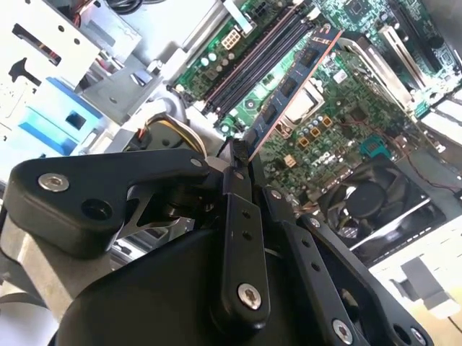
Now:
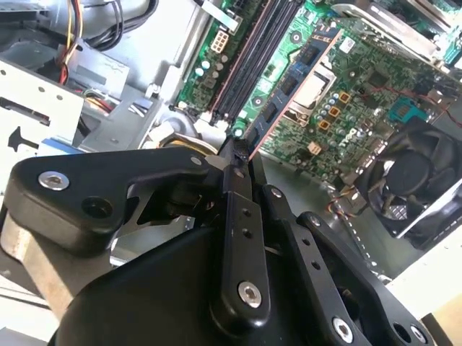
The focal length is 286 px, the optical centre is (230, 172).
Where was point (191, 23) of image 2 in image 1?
[208, 15]
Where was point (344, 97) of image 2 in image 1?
[327, 121]
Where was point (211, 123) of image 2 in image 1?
[202, 113]
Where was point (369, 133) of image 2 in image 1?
[340, 160]
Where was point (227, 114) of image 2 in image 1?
[219, 108]
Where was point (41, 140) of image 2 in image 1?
[45, 77]
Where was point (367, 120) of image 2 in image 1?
[341, 148]
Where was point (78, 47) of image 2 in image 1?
[96, 3]
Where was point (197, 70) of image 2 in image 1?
[203, 59]
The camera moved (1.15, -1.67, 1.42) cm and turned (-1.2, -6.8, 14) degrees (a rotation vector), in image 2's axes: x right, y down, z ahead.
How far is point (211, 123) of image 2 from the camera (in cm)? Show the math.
In image 1: (202, 113)
Lens distortion: small
With the camera's turn undone = (202, 113) rotated by (1.2, 6.8, -14) degrees = (222, 112)
Disparity in x = 222 - 211 = 11 px
Pixels from centre = 222 - 230 = -8 px
Depth = (focal length * move right - pixels from centre * move ahead) / disparity = (286 * 1.15 - (-8) * 1.42) / 11 = (328.9 - (-11.36)) / 11 = 340.26 / 11 = 30.9 cm
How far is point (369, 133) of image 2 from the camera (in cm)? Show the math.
In image 1: (340, 160)
Lens distortion: small
With the camera's turn undone = (340, 160) rotated by (1.2, 6.8, -14) degrees = (374, 121)
Disparity in y = 121 - 133 = -12 px
Pixels from centre = 121 - 172 = -51 px
Depth = (focal length * move down - pixels from centre * move ahead) / disparity = (286 * (-1.67) - (-51) * 1.42) / (-12) = (-477.62 - (-72.42)) / (-12) = -405.2 / (-12) = 33.8 cm
